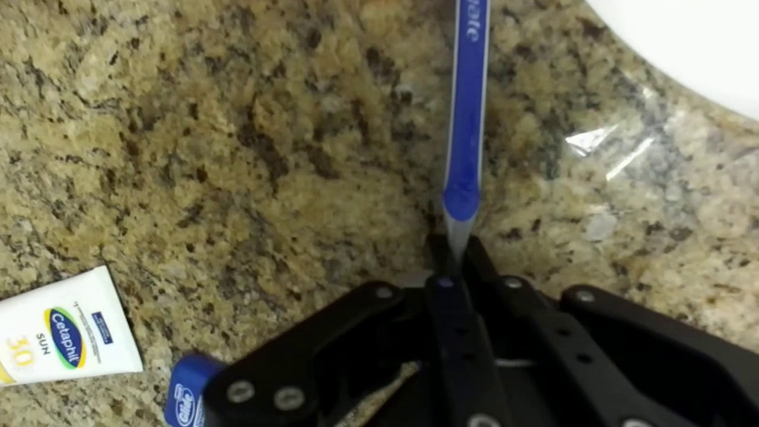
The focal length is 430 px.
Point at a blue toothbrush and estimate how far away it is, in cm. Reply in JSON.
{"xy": [465, 202], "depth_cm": 15.0}
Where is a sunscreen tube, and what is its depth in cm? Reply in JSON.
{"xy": [67, 340], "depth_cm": 23.5}
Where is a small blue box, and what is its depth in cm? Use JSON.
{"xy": [196, 366], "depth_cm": 21.6}
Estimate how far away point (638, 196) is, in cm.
15.3
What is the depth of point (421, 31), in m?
0.158
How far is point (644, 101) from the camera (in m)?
0.146
